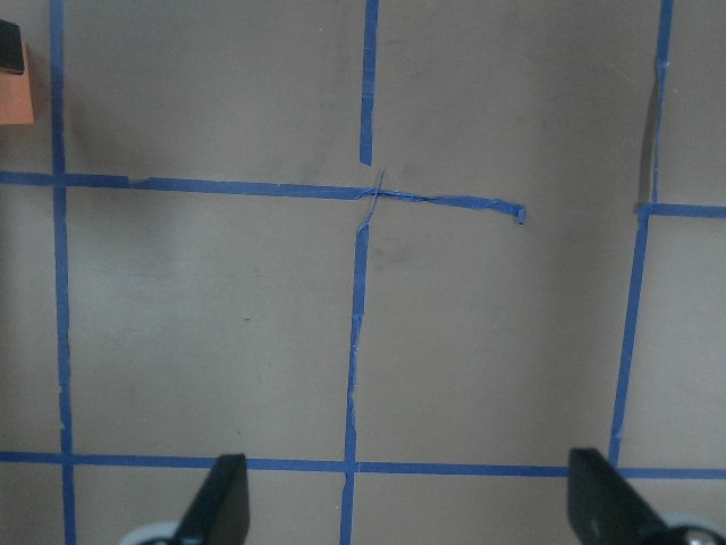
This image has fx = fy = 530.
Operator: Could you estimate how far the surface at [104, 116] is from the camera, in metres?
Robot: 0.412
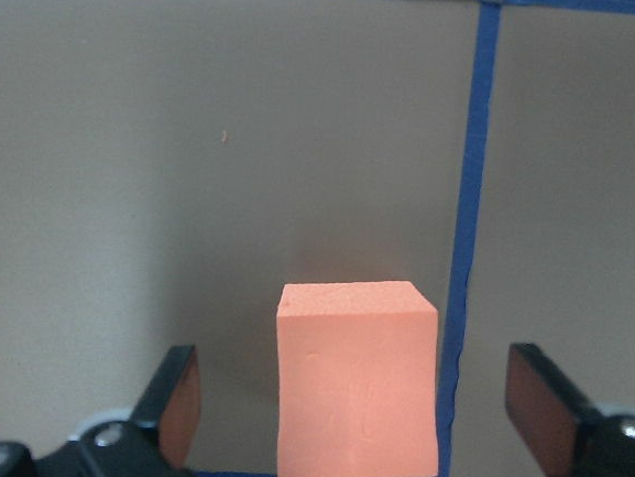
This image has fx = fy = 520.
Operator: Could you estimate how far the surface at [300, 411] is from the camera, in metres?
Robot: 0.189
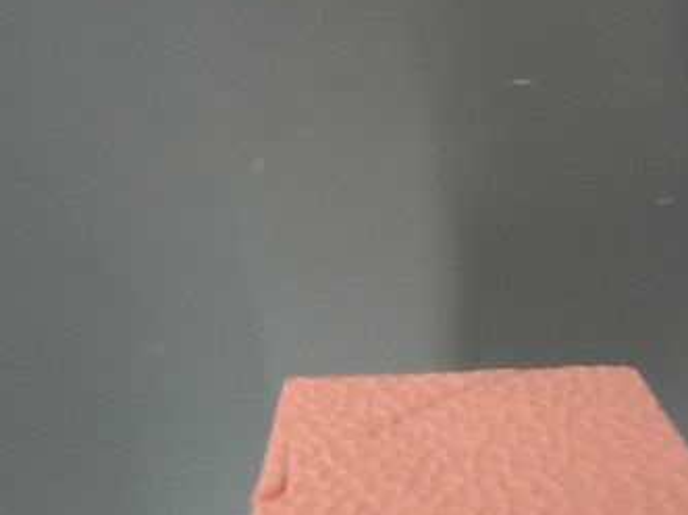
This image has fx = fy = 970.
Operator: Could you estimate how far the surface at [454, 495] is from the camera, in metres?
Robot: 0.108
